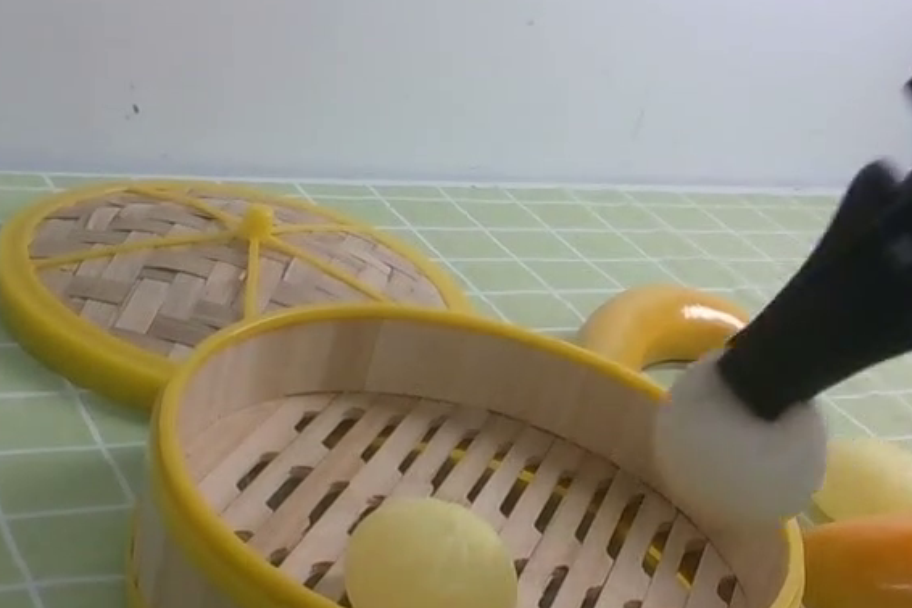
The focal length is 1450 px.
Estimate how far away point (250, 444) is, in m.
0.53
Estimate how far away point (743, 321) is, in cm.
74.9
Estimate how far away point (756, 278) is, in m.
0.90
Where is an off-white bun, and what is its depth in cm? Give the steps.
Position in the image: (743, 462)
Opposite edges: (661, 410), (811, 497)
Apparent size = √((811 − 661)² + (497 − 410)²) = 173 px
Actual size ≈ 5.6 cm
Depth = focal length × actual size / apparent size = 1450 × 5.6 / 173 = 46.9 cm
